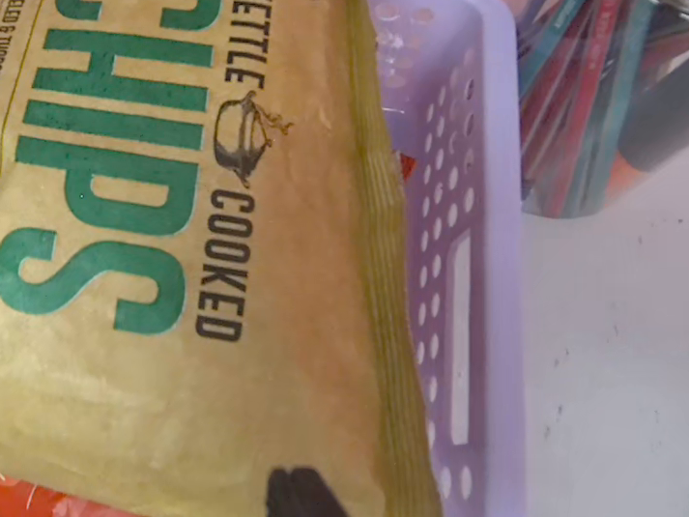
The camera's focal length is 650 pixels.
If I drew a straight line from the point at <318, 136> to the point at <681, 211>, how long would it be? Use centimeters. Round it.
Roughly 22 centimeters.

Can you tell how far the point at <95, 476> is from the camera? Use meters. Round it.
That's 0.18 meters.

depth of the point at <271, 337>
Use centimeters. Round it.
About 19 centimeters from the camera.

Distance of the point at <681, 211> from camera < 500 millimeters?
yes

